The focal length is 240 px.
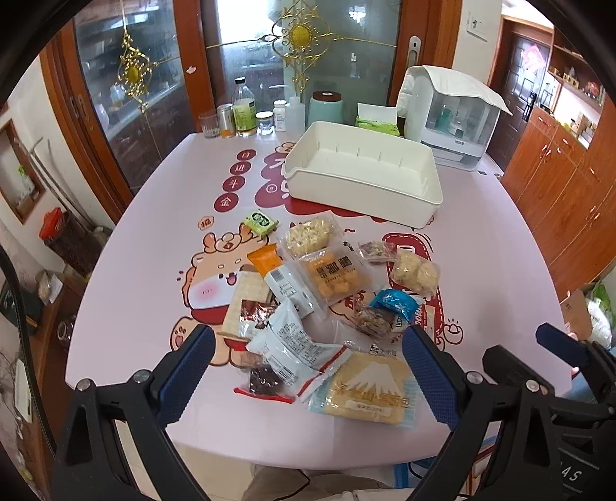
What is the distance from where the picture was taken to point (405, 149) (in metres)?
0.524

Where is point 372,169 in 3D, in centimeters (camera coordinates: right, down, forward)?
(16.8, -23.3, 55.7)

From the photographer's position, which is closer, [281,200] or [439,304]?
[439,304]

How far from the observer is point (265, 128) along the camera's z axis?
2.149ft

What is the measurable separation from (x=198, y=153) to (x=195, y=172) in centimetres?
11.1

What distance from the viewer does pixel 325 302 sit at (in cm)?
32.5

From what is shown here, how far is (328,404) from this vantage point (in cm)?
25.8

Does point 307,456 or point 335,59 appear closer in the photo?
point 307,456

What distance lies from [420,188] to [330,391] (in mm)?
498

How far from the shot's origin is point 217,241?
0.423 m

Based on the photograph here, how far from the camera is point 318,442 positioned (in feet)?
0.796

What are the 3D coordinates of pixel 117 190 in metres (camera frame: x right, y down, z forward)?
(-1.041, -0.389, 0.951)

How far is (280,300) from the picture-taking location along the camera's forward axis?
34.4cm

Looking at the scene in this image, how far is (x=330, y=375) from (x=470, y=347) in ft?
0.805

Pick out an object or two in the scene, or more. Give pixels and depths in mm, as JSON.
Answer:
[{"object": "mint canister", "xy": [325, 110], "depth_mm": 576}, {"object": "pale puffed-rice pack", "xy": [312, 235], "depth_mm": 393}, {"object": "small green sachet", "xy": [260, 221], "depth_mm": 427}, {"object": "dark red packet", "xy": [266, 379], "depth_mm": 275}, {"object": "lumpy cream-coloured bag", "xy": [416, 271], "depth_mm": 356}, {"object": "white lidded cabinet", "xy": [450, 115], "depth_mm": 470}]

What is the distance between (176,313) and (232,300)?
0.344ft

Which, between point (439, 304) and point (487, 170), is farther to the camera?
point (487, 170)

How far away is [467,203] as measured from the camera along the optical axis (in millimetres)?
506
